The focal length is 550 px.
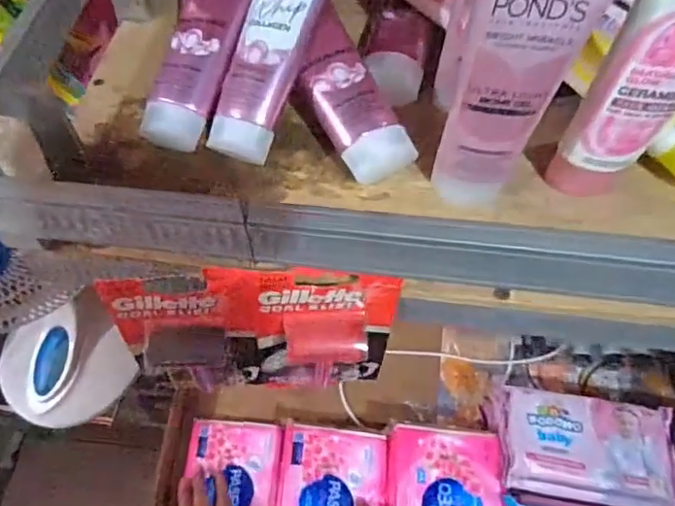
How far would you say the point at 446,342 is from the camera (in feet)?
2.47

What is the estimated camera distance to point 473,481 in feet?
1.91

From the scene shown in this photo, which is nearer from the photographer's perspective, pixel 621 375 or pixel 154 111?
pixel 154 111

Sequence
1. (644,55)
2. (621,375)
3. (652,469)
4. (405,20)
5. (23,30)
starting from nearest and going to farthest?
(644,55), (23,30), (405,20), (652,469), (621,375)

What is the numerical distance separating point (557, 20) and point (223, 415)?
0.59 m

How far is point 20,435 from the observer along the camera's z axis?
138.0 cm

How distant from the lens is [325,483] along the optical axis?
591mm

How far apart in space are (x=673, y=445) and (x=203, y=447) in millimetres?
503

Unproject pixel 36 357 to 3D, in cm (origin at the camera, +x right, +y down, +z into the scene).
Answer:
(-48.3, 16.8, 82.1)

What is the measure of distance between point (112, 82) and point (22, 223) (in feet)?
0.53

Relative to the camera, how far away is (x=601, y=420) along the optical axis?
1.990 feet

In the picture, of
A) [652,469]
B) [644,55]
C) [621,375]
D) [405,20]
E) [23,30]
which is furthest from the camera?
[621,375]

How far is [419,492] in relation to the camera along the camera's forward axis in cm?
57.8

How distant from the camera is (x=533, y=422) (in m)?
0.60

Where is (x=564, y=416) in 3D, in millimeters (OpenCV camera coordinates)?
(233, 171, 605)

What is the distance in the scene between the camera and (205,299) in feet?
1.01

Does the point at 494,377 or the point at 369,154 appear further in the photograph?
the point at 494,377

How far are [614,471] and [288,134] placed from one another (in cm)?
46.7

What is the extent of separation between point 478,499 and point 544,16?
47.3 centimetres

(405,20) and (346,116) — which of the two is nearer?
(346,116)

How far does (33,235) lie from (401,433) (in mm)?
452

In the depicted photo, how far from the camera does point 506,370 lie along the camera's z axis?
734 mm

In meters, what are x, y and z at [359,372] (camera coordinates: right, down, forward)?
(0.014, 0.088, 0.406)
